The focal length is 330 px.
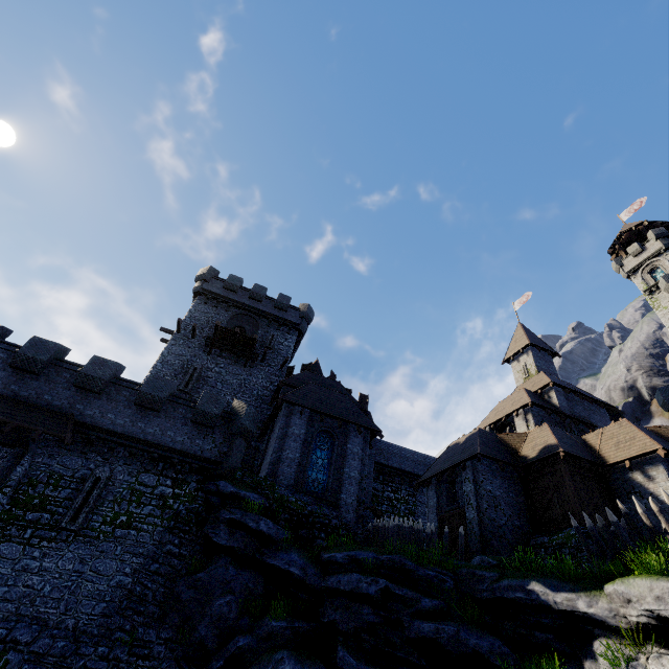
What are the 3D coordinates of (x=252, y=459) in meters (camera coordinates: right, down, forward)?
(-5.90, 8.97, 24.03)

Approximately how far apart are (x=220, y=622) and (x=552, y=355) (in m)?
38.4

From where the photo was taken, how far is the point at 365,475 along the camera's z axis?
20359mm

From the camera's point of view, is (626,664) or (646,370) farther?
(646,370)

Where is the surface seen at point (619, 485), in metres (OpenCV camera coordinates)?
(15.57, 8.26, 18.28)

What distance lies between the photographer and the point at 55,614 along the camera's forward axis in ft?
41.7

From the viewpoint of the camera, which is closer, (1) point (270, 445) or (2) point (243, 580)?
(2) point (243, 580)

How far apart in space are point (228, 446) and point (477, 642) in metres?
13.3

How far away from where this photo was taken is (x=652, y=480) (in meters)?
17.0

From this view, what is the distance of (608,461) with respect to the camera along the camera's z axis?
18.9 meters

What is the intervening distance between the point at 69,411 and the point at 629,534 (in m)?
28.8

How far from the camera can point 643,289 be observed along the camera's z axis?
44000 mm

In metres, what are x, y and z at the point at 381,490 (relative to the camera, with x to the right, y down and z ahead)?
(4.63, 15.55, 33.28)

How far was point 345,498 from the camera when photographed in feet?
62.0

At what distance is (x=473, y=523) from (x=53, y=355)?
24.4 m

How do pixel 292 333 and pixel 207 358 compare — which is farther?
pixel 292 333

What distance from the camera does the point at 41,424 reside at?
15.2m

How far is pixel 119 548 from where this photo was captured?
1447cm

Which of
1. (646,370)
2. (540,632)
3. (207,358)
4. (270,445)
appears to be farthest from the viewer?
(646,370)

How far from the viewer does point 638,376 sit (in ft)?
246

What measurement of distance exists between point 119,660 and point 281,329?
925 inches

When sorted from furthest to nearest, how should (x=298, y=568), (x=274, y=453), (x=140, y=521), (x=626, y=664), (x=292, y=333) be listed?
(x=292, y=333)
(x=274, y=453)
(x=140, y=521)
(x=298, y=568)
(x=626, y=664)

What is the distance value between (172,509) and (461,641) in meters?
13.0
